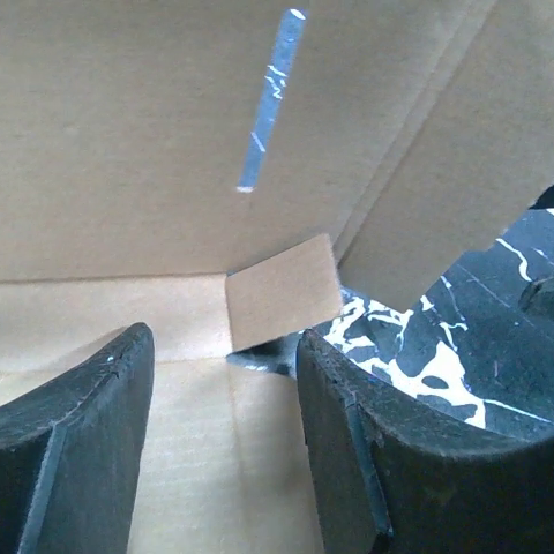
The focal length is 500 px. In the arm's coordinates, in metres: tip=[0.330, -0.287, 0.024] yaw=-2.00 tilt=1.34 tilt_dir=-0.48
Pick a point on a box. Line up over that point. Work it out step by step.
Box: pixel (2, 210)
Spot straight below the gripper: (219, 345)
Error right in the image ≈ -0.058 m
Error up in the image ≈ 0.017 m
Image right, in the arm's axes = (cos(yaw), sin(yaw)) = (cos(-2.00), sin(-2.00)) = (-0.416, -0.909)
Image up, in the arm's axes = (-sin(yaw), cos(yaw)) = (0.909, -0.416)
Move = error right × image right + error up × image up = -0.058 × (-0.416, -0.909) + 0.017 × (0.909, -0.416) = (0.040, 0.046) m
New position = tip + move = (0.330, -0.287) + (0.040, 0.046) = (0.370, -0.241) m
Length of the move = √(0.040² + 0.046²) = 0.061 m
Lined up before moving (within 0.02 m)? 0.061 ≥ 0.02, so no
